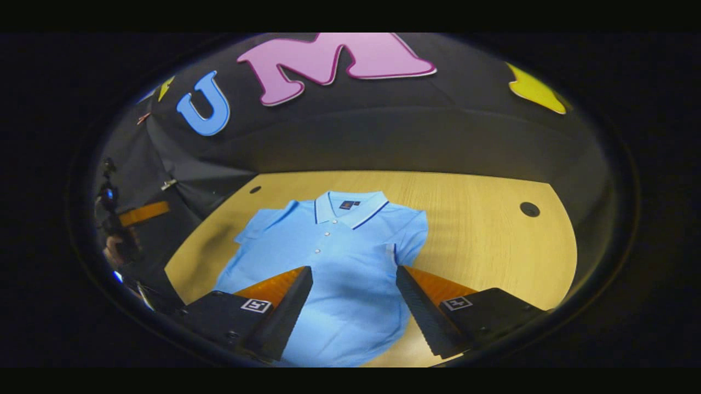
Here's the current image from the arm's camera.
> How far from the camera would you say pixel (x=391, y=96) is (cm)?
22.9 cm
> What's the distance from my viewpoint to pixel (x=327, y=103) (cm)?
27.2 cm
> I want to know how far pixel (x=337, y=131) is from the camera. In cm, please.
35.6 cm
> Is pixel (x=284, y=260) nearer the camera than pixel (x=409, y=186), or is it the reverse?
pixel (x=284, y=260)
> Estimate the camera's range to pixel (x=322, y=254). In cm, please.
30.7 cm
> Pixel (x=467, y=207) is less than 70 cm from camera, true? Answer yes or no.
yes
> How far off is pixel (x=467, y=207) from pixel (x=284, y=260) (cm)?
43.4 cm
